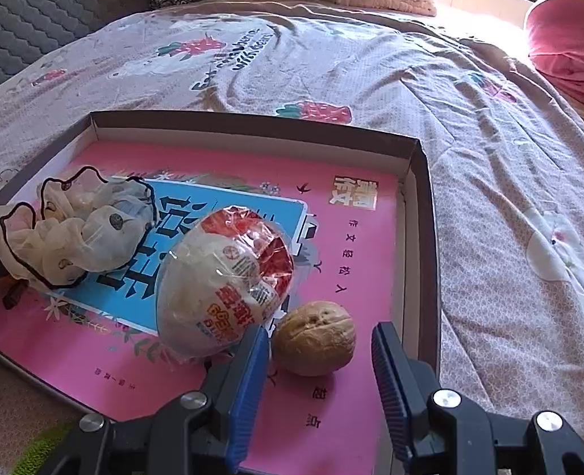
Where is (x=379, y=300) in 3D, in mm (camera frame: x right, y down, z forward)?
(44, 32, 170)

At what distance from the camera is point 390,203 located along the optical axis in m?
0.224

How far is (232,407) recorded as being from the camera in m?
0.073

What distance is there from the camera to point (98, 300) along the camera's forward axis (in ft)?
0.556

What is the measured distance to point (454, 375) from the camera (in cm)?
14.2

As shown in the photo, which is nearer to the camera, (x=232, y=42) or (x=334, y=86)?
(x=334, y=86)

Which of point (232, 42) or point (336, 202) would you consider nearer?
point (336, 202)

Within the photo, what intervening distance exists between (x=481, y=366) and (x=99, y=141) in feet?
1.159

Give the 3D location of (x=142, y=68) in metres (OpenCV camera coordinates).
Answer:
(-0.217, -0.239, 0.424)

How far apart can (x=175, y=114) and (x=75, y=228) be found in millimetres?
160

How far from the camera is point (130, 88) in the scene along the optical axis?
377 mm

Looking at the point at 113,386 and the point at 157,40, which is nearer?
the point at 113,386

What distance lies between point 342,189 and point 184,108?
0.671ft

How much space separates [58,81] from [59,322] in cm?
47.2

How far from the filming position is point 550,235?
20.4 centimetres

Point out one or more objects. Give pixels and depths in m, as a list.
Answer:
- walnut (315, 338): 0.127 m
- wrapped snack (224, 279): 0.124 m

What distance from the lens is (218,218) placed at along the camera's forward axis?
5.65 inches

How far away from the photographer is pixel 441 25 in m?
0.743
